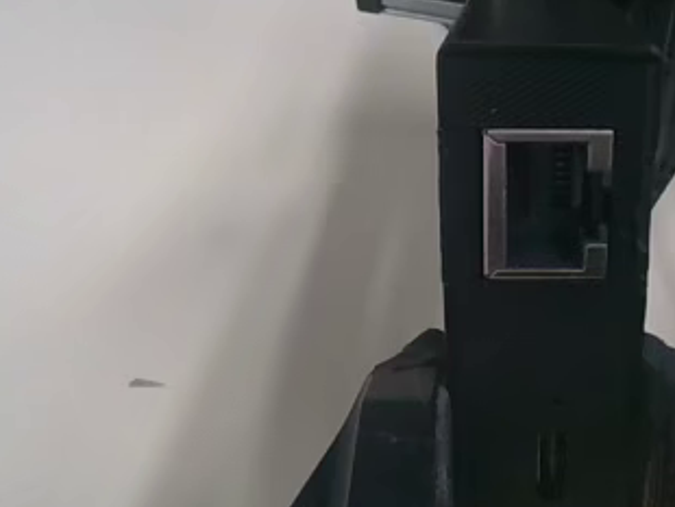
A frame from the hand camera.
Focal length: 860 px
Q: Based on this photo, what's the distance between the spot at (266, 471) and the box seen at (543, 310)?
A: Roughly 11.1 cm in a straight line.
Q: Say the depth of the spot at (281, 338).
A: Roughly 21.3 cm from the viewpoint.
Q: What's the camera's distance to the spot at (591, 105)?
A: Somewhere near 8.0 cm.
